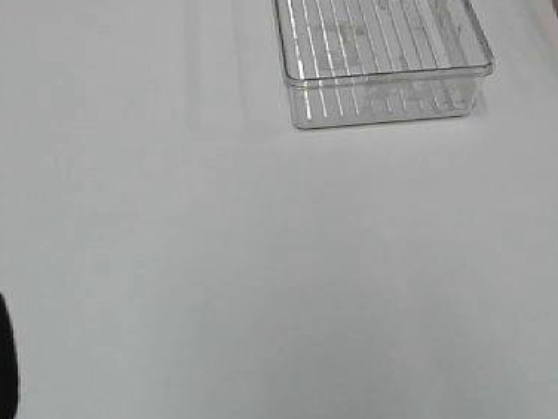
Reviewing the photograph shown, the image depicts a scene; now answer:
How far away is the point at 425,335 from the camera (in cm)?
39.1

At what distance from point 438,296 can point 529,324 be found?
49 millimetres

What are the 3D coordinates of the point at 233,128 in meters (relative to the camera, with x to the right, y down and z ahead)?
(-0.030, -0.053, 0.480)

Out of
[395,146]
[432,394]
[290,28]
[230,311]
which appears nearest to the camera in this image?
[432,394]

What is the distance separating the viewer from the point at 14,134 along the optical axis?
479 mm

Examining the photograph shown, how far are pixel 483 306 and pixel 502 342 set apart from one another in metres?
0.02

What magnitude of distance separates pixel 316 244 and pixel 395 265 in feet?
0.15

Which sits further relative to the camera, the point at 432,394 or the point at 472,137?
the point at 472,137

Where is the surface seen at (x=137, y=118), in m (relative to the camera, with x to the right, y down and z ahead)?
(-0.094, -0.061, 0.486)

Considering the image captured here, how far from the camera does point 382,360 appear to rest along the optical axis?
38.4cm

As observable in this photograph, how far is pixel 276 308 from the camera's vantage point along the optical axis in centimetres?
40.2

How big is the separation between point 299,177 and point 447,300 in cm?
11.8

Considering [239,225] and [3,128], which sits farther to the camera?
[3,128]

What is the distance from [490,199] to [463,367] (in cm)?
11.2

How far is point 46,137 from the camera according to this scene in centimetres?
47.7

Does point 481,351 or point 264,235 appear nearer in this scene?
point 481,351

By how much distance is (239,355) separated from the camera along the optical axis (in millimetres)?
386

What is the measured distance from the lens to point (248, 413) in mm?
369

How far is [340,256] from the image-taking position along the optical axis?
1.381ft

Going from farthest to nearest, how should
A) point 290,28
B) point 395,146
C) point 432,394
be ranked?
point 290,28, point 395,146, point 432,394

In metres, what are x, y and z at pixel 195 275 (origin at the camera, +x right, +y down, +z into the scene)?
(-0.047, 0.036, 0.415)

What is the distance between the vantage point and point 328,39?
0.53 metres

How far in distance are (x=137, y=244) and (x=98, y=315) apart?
0.05 meters
